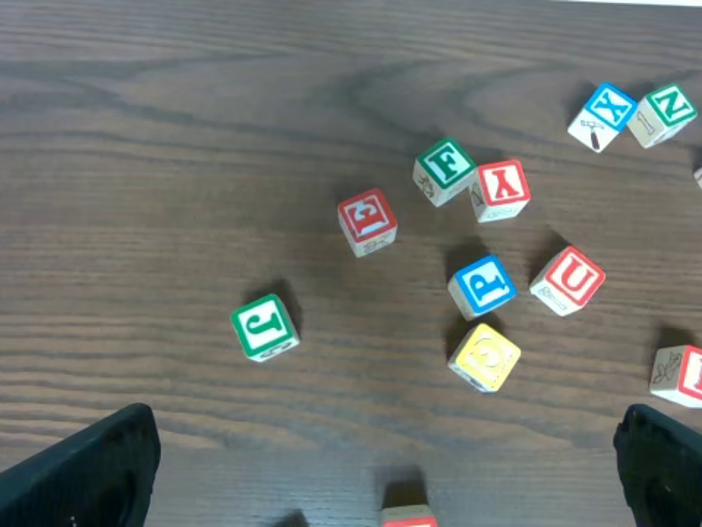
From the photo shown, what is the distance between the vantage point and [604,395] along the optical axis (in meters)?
0.30

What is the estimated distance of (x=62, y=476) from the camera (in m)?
0.07

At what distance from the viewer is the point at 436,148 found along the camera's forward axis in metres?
0.32

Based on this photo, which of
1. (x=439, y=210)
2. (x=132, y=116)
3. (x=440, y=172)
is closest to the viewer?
(x=440, y=172)

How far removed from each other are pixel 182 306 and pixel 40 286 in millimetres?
97

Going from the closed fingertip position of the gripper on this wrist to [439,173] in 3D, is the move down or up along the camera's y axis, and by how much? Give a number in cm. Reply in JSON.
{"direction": "up", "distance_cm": 9.3}

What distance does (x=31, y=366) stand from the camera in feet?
1.04

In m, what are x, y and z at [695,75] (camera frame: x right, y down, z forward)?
(0.279, -0.152, 0.362)

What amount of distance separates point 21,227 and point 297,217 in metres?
0.19

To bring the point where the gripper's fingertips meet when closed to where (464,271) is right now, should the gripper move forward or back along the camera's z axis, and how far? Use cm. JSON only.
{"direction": "forward", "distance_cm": 19.8}

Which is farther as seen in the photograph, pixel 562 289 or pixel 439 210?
pixel 439 210

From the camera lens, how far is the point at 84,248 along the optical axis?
33.7 cm

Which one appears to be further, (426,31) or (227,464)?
(426,31)

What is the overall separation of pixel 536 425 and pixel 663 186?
202mm

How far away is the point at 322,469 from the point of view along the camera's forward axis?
0.961 feet

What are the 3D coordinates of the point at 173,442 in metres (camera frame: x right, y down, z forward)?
(-0.109, 0.111, 0.300)

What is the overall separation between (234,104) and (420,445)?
0.908 feet

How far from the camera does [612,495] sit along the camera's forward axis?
28.3 cm

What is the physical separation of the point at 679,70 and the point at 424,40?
20.8cm

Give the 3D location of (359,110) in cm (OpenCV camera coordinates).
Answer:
(0.7, -11.6, 36.0)

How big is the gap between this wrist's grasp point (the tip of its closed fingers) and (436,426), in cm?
22.0

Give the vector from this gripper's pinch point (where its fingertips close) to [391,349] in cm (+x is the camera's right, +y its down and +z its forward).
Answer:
(2.1, 2.2, 21.7)

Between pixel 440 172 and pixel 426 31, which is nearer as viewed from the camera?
pixel 440 172

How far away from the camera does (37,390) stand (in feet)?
1.02

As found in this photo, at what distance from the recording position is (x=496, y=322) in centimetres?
31.4

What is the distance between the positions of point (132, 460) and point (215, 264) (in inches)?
9.71

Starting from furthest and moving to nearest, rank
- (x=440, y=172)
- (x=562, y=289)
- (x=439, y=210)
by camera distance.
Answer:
(x=439, y=210) > (x=440, y=172) > (x=562, y=289)
